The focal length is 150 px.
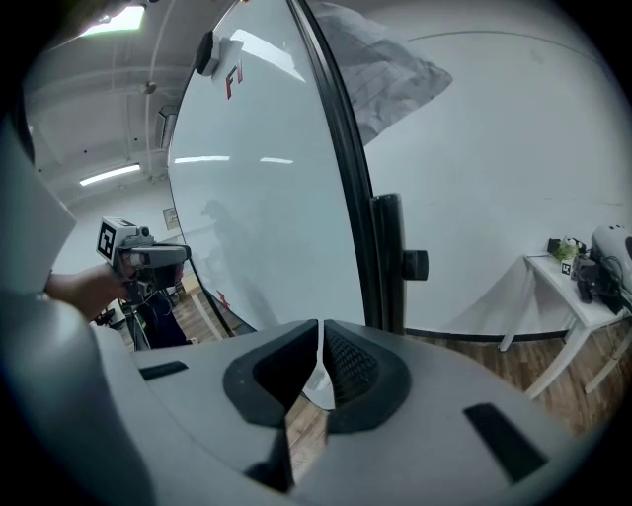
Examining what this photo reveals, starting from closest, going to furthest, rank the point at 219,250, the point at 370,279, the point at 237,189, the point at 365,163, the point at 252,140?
the point at 365,163
the point at 370,279
the point at 252,140
the point at 237,189
the point at 219,250

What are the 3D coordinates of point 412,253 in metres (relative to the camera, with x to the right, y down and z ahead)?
(0.071, 0.003, 0.102)

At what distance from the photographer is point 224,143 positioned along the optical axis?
19.6 cm

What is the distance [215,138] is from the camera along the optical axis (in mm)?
209

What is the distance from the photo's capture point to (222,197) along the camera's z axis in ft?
0.84

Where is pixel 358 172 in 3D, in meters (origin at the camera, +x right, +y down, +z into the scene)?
(0.031, -0.059, 0.104)

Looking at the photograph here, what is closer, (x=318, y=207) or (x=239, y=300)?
(x=318, y=207)

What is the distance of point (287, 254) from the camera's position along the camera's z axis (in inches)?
7.61

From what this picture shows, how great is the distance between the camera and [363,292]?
139 mm

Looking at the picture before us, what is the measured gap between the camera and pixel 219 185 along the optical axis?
0.25 meters

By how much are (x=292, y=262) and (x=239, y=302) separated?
1.151 feet

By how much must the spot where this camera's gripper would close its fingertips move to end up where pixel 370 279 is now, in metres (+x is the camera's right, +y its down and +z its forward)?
(0.054, -0.026, 0.022)

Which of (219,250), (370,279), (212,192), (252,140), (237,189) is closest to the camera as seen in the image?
(370,279)

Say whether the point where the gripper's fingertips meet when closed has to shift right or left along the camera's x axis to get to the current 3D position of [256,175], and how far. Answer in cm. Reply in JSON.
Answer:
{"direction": "left", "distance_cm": 7.5}

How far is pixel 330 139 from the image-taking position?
109 millimetres

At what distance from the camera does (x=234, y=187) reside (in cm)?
21.8

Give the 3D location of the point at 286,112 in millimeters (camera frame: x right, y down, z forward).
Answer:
(-32, -141, 119)

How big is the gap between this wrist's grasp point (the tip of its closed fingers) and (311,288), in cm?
8.3

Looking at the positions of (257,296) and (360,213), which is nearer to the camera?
(360,213)

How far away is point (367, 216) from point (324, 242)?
0.06 meters

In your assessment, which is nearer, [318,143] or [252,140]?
[318,143]

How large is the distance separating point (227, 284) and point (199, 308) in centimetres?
130.2

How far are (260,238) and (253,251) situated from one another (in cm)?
4.2

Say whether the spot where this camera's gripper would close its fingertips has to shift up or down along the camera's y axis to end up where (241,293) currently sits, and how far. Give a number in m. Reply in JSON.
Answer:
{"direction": "down", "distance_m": 0.066}

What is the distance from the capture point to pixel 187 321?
1895 millimetres

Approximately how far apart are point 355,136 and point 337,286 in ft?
0.47
